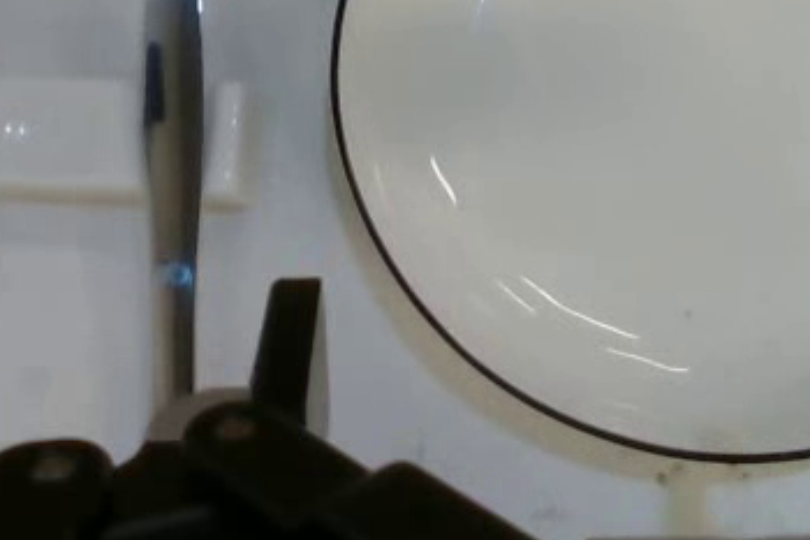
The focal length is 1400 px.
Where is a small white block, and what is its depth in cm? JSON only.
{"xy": [61, 140], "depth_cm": 37.0}
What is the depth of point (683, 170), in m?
0.35
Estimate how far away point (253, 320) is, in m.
0.36
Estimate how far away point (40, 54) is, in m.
0.39
